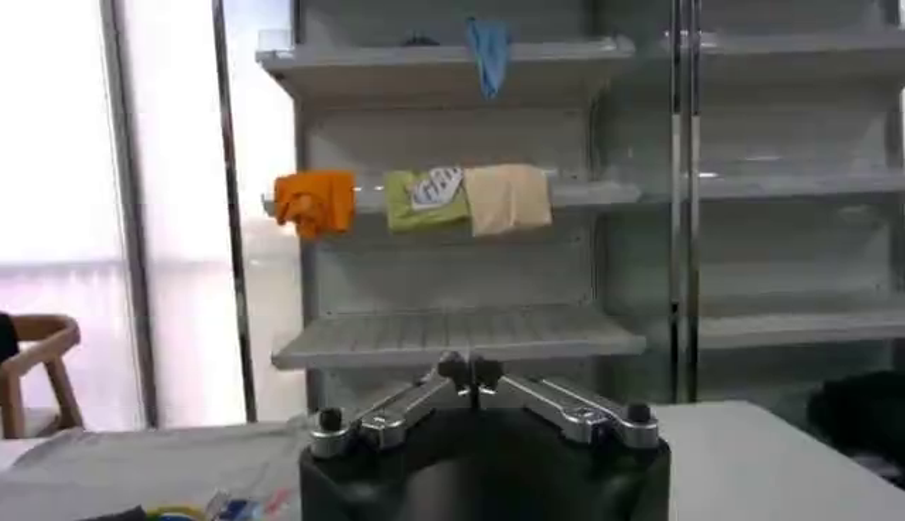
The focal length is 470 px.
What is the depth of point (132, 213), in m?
1.699
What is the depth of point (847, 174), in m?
1.194
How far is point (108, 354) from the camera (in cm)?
177.6
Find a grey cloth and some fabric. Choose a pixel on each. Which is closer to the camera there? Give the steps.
Grey cloth: pixel (89, 474), depth ≈ 47.8 cm
Fabric: pixel (506, 190), depth ≈ 110.0 cm
Comparison: 47.8 < 110.0
Answer: grey cloth
